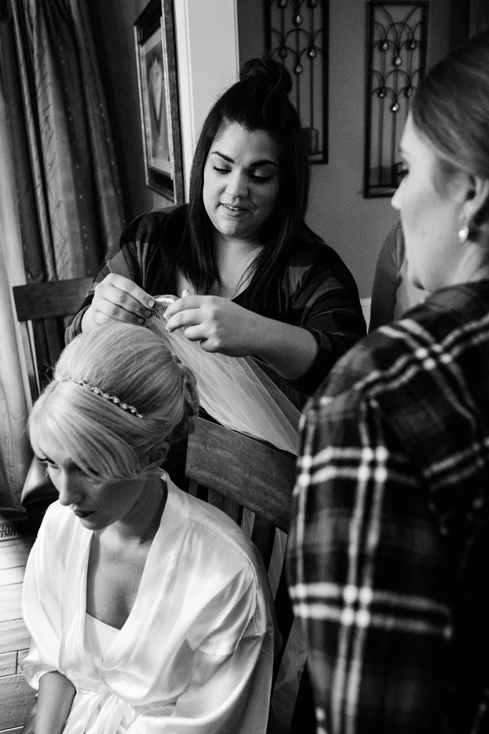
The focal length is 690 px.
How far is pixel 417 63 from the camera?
3.16 meters

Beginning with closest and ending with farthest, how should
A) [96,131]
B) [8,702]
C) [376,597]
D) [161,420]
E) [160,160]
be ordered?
[376,597] → [161,420] → [8,702] → [160,160] → [96,131]

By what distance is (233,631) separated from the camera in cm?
107

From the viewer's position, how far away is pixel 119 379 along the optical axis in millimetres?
1048

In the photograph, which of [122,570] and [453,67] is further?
[122,570]

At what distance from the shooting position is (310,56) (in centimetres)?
299

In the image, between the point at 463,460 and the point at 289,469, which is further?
the point at 289,469

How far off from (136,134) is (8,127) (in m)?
0.54

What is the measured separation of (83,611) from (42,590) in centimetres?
13

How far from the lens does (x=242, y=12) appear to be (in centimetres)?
285

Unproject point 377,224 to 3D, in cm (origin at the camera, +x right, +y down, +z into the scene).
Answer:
(63, -67, 333)

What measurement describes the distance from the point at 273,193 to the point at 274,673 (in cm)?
94

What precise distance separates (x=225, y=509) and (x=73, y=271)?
6.48 ft

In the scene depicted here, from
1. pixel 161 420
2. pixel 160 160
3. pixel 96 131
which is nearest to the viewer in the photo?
pixel 161 420

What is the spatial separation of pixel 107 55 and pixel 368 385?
119 inches

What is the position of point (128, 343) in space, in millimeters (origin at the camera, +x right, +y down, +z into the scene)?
(-181, -36, 1075)

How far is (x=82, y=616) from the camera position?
1.19 meters

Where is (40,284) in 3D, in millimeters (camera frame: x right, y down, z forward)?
(-742, -300, 2523)

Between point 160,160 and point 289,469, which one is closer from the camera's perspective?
point 289,469

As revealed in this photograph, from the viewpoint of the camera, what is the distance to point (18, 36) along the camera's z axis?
2836mm

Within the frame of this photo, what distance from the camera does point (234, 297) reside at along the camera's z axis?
154cm

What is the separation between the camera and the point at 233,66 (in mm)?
1995

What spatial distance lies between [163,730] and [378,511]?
2.50 ft
